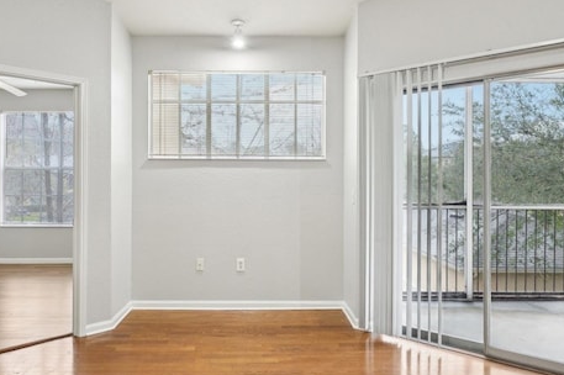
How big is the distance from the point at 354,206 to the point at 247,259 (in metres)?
1.25

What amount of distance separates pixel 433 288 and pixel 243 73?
2.76 meters

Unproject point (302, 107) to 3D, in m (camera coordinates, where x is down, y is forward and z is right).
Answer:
(-0.83, 4.43, 0.21)

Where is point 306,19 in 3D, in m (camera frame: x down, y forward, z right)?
(-1.58, 3.98, 0.23)

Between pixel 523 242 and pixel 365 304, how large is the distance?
1580 millimetres

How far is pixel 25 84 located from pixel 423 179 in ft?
20.0

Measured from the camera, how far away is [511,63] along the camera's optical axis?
2987 mm

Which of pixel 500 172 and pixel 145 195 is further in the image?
pixel 145 195

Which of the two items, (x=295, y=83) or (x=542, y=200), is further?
(x=295, y=83)

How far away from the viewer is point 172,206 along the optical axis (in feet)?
14.2

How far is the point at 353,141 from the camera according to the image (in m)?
3.95

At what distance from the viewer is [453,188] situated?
11.8 ft

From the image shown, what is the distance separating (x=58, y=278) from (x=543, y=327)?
5.53 metres

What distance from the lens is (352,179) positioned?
4.05 metres

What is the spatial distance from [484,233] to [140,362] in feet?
8.67

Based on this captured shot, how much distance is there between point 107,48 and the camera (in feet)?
12.0

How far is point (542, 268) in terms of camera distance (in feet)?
13.5

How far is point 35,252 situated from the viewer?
6.58 metres

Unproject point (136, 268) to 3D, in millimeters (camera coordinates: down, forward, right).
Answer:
(829, 4300, -1499)

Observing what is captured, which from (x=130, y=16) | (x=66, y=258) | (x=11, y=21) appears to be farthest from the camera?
(x=66, y=258)

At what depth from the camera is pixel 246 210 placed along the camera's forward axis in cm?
438

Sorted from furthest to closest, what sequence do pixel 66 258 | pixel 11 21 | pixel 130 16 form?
pixel 66 258 → pixel 130 16 → pixel 11 21

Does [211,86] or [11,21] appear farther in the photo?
[211,86]
